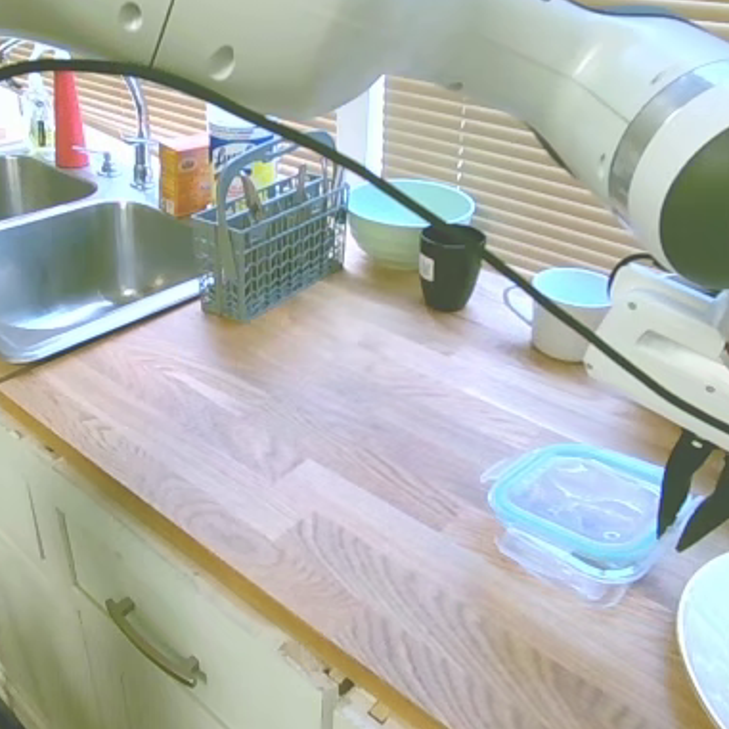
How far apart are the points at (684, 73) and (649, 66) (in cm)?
2.2
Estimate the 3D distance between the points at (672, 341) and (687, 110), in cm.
18.0
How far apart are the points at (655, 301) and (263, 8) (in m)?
0.325
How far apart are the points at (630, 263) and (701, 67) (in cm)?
16.0
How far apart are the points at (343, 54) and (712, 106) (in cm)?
16.6
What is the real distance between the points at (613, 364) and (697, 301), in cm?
6.5
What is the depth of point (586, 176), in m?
0.385
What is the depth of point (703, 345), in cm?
43.5
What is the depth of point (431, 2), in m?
0.325
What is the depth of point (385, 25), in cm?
25.0
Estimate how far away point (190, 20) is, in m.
0.228
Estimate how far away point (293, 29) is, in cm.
23.3
